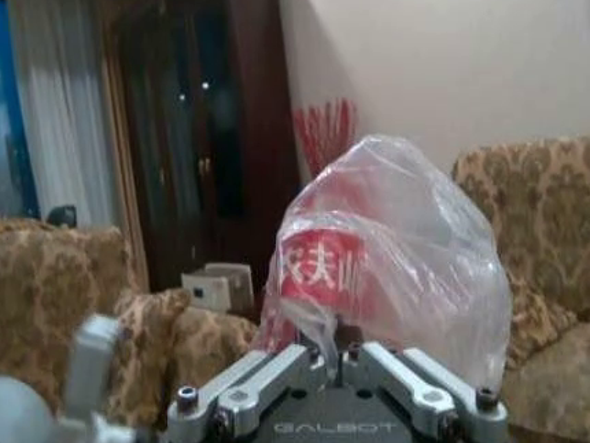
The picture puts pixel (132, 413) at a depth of 1.44 m.
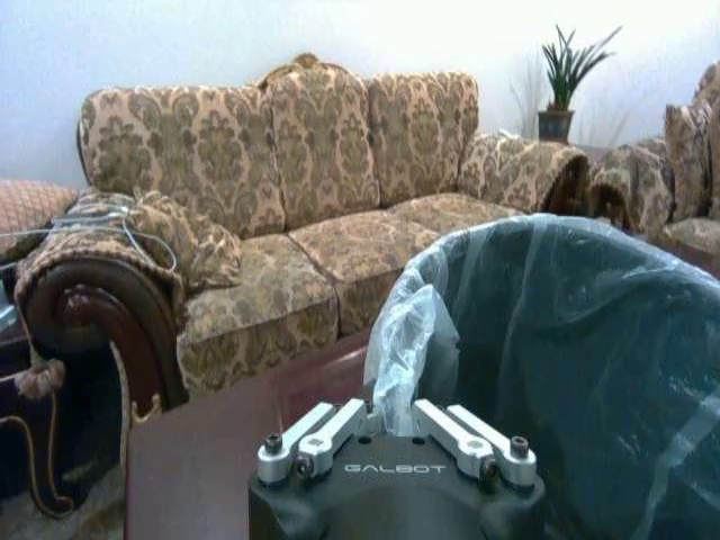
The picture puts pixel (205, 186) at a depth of 1.62 m.
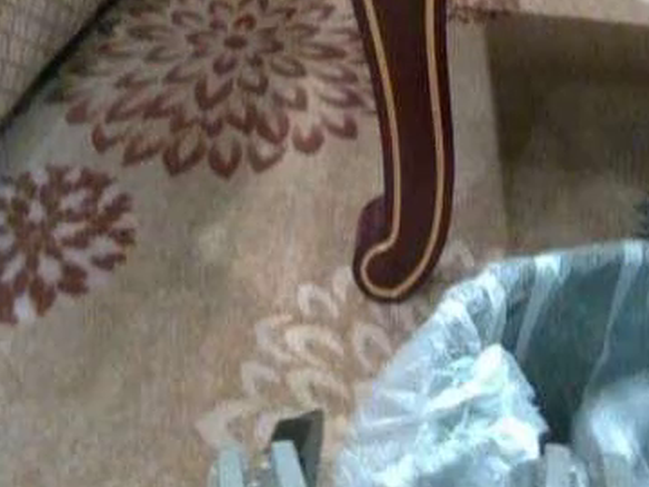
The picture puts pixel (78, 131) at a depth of 0.85 m.
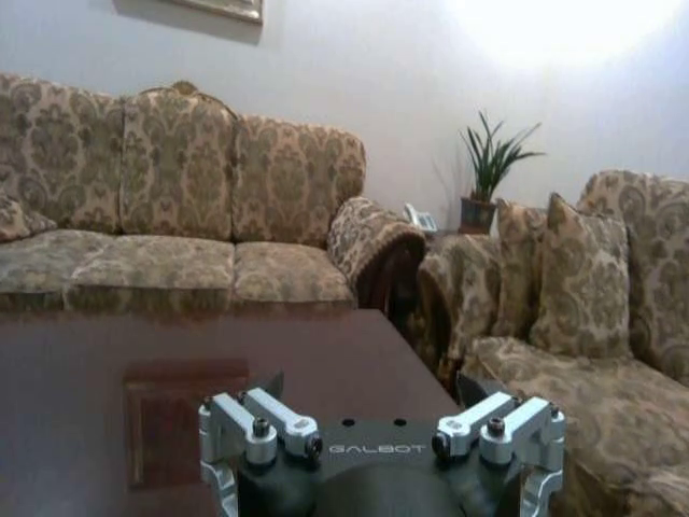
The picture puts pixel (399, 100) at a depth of 2.44 m.
